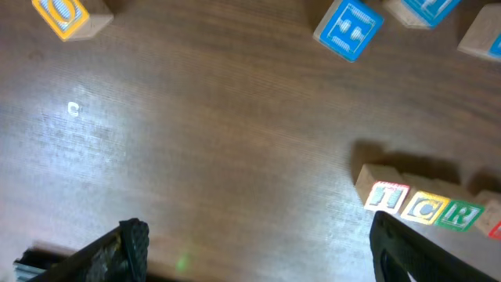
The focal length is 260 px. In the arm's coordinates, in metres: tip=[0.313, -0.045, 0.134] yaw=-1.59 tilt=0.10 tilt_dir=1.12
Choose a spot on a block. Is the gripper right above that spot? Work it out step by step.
Block: pixel (77, 18)
Where the gripper would land: (264, 114)
Gap right in the picture ~ -0.132 m
Gap up in the picture ~ 0.075 m
Picture right, in the arm's axes = (cos(yaw), sin(yaw)) = (cos(-1.59), sin(-1.59)) = (-0.019, -1.000)
Picture up, in the arm's axes = (-sin(yaw), cos(yaw)) = (1.000, -0.019)
Move = gap right * picture right + gap up * picture up = -0.132 * (-0.019, -1.000) + 0.075 * (1.000, -0.019) = (0.078, 0.131) m
New position = tip + move = (0.313, -0.045) + (0.078, 0.131) = (0.391, 0.086) m
Length of the move = sqrt(0.078**2 + 0.131**2) = 0.152 m
Lined up (within 0.02 m)? 0.152 >= 0.02, so no
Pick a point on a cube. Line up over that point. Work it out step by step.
Cube: pixel (481, 42)
Where the gripper would land: (264, 114)
Gap right in the picture ~ 0.145 m
Gap up in the picture ~ 0.064 m
Picture right, in the arm's axes = (cos(yaw), sin(yaw)) = (cos(-1.59), sin(-1.59)) = (-0.019, -1.000)
Picture up, in the arm's axes = (-sin(yaw), cos(yaw)) = (1.000, -0.019)
Move = gap right * picture right + gap up * picture up = 0.145 * (-0.019, -1.000) + 0.064 * (1.000, -0.019) = (0.061, -0.146) m
New position = tip + move = (0.313, -0.045) + (0.061, -0.146) = (0.374, -0.191) m
Length of the move = sqrt(0.061**2 + (-0.146)**2) = 0.158 m
Lined up already (within 0.02 m)? 0.158 >= 0.02, so no
